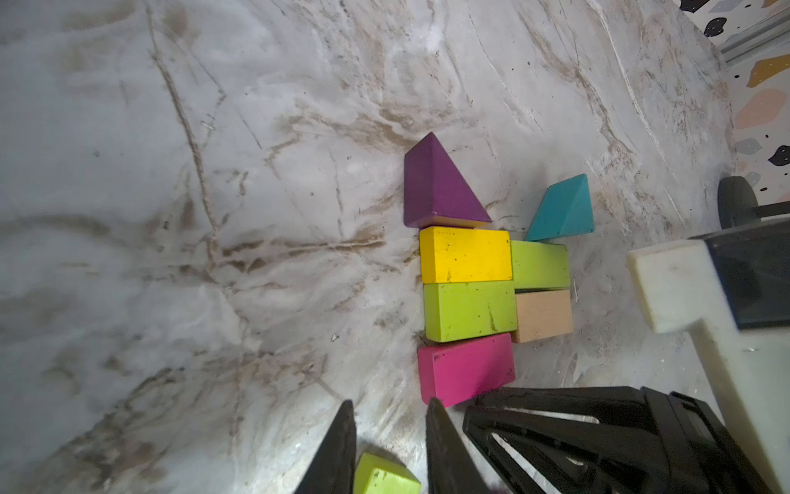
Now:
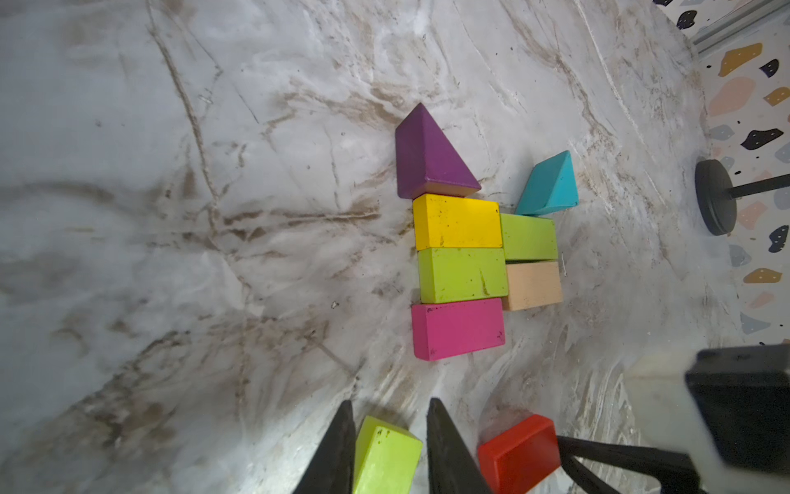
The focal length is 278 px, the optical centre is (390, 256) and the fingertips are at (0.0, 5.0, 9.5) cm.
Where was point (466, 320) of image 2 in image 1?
[473, 358]
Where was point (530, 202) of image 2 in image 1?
[542, 227]
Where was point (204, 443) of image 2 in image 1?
[195, 484]
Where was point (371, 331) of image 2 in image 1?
[371, 364]
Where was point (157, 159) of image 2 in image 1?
[155, 190]
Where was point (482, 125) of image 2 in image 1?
[495, 145]
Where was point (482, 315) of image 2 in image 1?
[489, 351]
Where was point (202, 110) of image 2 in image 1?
[203, 136]
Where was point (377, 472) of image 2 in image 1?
out of view
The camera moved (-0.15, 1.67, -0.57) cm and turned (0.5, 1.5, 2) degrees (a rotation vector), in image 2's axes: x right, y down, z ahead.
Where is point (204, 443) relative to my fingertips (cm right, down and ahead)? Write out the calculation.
Match in image 1: (195, 484)
Lens distortion: small
Without the rotation = (195, 484) rotated by (-0.5, -1.5, -2) degrees = (191, 499)
Parallax in y = 499 − 443 = 56 px
Pixels from centre = 499 − 256 = 243 px
Depth = (focal length × move down − pixels from centre × move ahead) / parallax = (278 × 1.67 − 243 × (-0.57)) / 56 = (464.26 − (-138.51)) / 56 = 602.77 / 56 = 10.8 cm
Right of the camera ≈ -7.3 cm
Down from the camera ≈ 6.8 cm
Offset = (right, down, depth) − fingertips = (-7.3, 6.8, 10.8) − (0.0, 5.0, 9.5) = (-7.3, 1.8, 1.3) cm
Between the fingers? no
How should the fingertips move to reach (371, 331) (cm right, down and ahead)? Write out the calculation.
Match in image 1: (371, 364)
Lens distortion: small
Without the rotation = (371, 364) rotated by (-0.5, -1.5, -2) degrees = (367, 368)
Parallax in y = 368 − 331 = 37 px
Pixels from centre = 368 − 256 = 112 px
Depth = (focal length × move down − pixels from centre × move ahead) / parallax = (278 × 1.67 − 112 × (-0.57)) / 37 = (464.26 − (-63.84)) / 37 = 528.1 / 37 = 14.3 cm
Right of the camera ≈ -1.0 cm
Down from the camera ≈ 3.6 cm
Offset = (right, down, depth) − fingertips = (-1.0, 3.6, 14.3) − (0.0, 5.0, 9.5) = (-1.0, -1.4, 4.8) cm
Between the fingers? no
